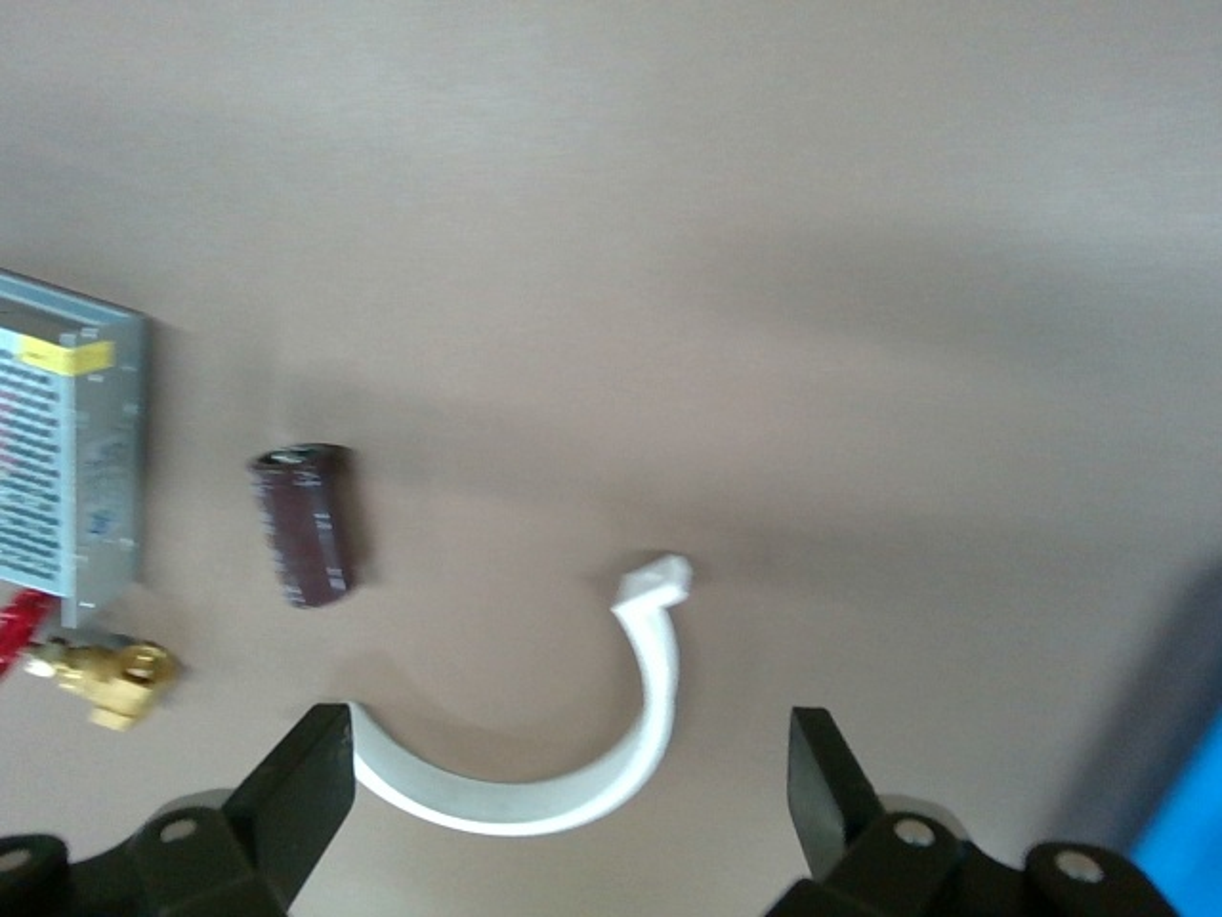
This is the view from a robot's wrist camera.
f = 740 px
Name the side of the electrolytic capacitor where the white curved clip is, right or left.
right

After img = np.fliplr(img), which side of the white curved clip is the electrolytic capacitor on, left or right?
right

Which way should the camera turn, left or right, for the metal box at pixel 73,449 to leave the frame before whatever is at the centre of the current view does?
right

